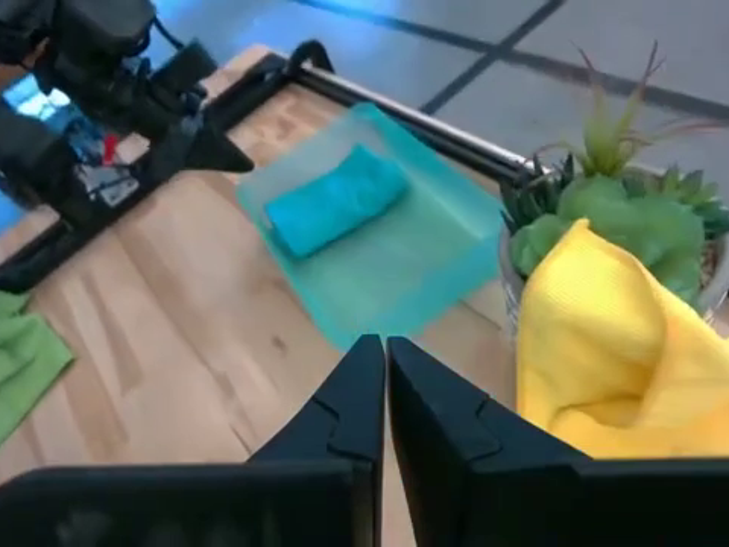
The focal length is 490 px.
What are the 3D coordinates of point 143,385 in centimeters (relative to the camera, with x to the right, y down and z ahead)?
(-23.4, 11.8, 51.5)

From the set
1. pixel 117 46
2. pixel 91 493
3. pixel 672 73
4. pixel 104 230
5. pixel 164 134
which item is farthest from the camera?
pixel 672 73

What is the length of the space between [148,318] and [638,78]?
1.86 meters

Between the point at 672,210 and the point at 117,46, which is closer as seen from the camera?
the point at 672,210

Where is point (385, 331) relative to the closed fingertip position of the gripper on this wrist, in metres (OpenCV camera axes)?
(0.012, 0.036, 0.357)

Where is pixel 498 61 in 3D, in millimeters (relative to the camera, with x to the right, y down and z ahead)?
(554, -875, 2059)

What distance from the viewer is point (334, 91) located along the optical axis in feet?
2.33

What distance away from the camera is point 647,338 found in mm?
237

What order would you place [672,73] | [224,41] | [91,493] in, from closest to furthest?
1. [91,493]
2. [672,73]
3. [224,41]

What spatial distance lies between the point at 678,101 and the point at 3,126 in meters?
1.87

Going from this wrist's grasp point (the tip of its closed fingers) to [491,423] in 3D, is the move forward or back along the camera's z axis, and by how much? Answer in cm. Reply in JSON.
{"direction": "back", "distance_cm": 4.1}

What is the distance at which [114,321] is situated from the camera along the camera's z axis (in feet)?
1.92

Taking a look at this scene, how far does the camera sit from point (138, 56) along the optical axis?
1.406 ft

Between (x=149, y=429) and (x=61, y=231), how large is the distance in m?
0.38

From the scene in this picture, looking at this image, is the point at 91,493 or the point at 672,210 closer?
the point at 91,493

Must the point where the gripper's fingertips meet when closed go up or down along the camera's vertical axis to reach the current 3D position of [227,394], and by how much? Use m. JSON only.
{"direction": "down", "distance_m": 0.099}

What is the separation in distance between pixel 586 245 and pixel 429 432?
227mm

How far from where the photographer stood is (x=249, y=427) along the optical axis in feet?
1.48

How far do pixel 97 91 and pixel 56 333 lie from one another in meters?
0.33

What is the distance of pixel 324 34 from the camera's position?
2662 mm

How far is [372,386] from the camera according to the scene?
0.08 m

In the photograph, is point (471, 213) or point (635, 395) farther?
point (471, 213)

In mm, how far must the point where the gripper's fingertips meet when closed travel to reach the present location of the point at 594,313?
181

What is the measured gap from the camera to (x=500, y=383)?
0.41 meters

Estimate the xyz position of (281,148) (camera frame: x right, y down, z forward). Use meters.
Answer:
(-0.115, -0.173, 0.682)

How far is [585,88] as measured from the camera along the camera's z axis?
1.81 m

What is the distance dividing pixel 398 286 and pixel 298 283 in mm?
113
